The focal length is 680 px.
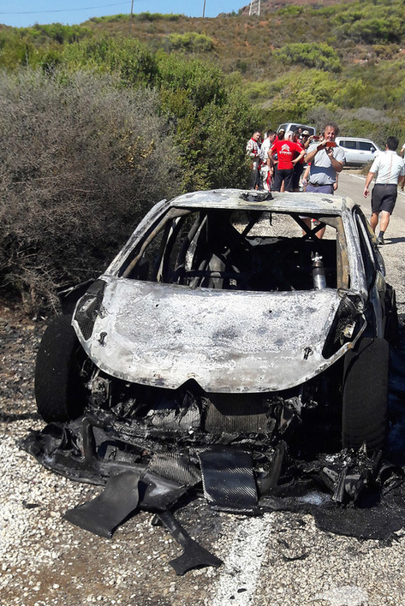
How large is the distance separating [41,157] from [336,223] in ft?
11.5

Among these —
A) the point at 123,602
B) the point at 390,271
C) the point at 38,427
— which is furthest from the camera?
the point at 390,271

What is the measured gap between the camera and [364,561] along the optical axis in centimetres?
339

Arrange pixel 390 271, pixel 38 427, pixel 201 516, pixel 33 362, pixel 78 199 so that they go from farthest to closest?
pixel 390 271 → pixel 78 199 → pixel 33 362 → pixel 38 427 → pixel 201 516

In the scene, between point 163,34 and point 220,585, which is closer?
point 220,585

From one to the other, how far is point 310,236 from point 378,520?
3.09 metres

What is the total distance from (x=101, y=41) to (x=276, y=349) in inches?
523

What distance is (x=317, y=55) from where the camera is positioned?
6702 cm

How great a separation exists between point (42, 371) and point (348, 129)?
138ft

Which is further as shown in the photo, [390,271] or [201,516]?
[390,271]

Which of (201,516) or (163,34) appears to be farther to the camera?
(163,34)

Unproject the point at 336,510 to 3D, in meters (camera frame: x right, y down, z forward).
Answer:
(0.74, 1.15, 3.77)

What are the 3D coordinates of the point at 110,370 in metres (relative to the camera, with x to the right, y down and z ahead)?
(-0.55, 0.40, 4.03)

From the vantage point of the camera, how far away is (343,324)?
420cm

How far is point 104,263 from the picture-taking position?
26.3 ft

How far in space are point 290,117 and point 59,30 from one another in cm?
2826

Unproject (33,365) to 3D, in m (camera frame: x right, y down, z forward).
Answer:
(-1.47, 0.55, 5.96)

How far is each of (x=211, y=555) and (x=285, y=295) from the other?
1.82m

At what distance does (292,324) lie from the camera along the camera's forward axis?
4.22 meters

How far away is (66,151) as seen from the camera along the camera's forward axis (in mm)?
7569

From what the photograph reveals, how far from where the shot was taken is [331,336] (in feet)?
13.5

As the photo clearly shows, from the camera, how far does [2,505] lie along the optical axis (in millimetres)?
3836

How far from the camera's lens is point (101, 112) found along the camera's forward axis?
29.7ft
